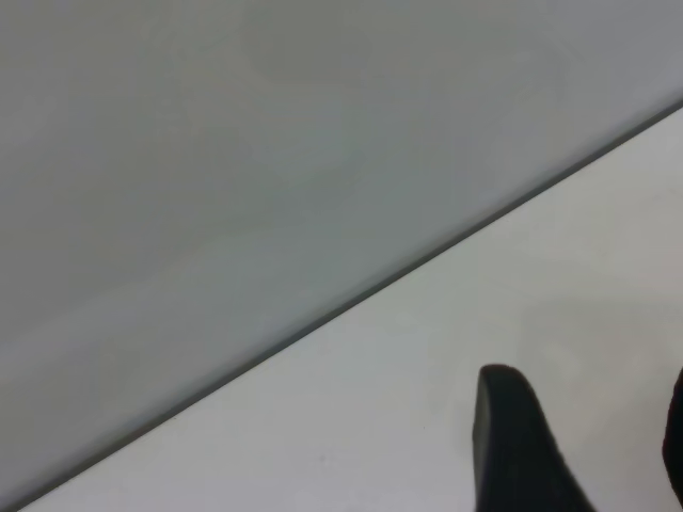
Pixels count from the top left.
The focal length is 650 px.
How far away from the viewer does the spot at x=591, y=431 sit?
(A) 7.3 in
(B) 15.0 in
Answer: B
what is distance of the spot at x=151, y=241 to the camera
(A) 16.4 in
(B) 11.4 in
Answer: B
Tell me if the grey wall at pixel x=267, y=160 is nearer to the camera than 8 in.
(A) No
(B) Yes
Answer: A
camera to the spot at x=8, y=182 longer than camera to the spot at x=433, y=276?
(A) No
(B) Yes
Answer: A
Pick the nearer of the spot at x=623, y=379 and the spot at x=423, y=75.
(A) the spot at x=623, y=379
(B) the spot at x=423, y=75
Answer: B
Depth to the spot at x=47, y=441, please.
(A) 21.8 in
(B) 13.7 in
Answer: B
